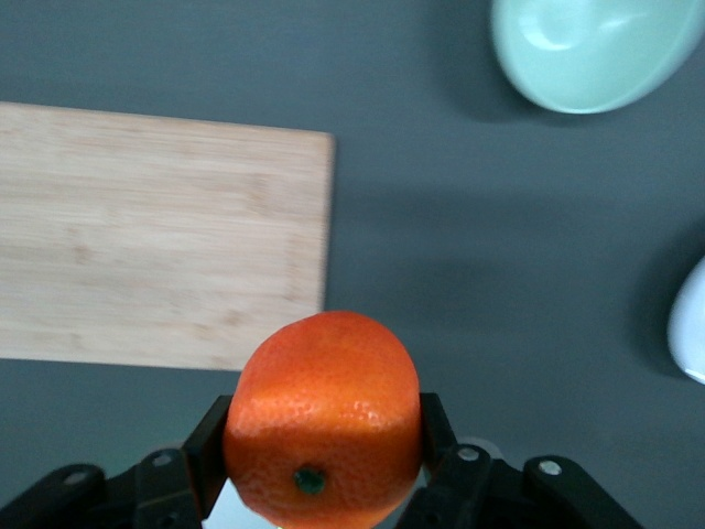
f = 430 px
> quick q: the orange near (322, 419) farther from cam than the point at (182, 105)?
no
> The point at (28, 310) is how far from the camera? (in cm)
around 39.5 cm
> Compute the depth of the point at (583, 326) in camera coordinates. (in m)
around 0.445 m
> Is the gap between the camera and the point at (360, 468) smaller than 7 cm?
no
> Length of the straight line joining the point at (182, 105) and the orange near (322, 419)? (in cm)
around 30.1 cm
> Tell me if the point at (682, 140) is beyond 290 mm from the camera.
yes
